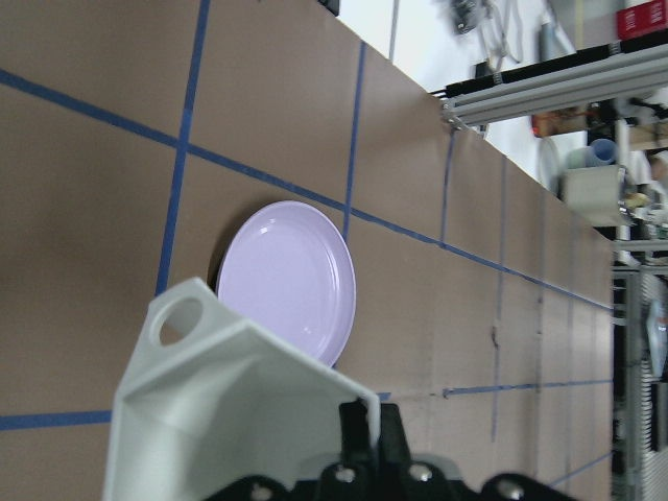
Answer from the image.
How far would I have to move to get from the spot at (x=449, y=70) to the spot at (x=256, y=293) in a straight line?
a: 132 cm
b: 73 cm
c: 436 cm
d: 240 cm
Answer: b
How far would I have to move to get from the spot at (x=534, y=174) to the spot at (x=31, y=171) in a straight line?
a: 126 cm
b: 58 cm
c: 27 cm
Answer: a
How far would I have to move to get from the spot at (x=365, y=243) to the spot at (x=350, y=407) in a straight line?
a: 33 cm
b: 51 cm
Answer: b
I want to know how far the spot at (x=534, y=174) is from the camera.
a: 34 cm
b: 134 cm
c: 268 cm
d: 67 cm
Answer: b
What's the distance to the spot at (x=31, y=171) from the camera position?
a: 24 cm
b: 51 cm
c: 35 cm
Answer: c
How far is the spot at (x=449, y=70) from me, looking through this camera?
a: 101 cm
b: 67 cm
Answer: a
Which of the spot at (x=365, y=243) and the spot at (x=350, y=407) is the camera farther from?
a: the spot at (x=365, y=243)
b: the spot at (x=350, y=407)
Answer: a
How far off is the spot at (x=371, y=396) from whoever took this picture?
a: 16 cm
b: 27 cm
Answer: a
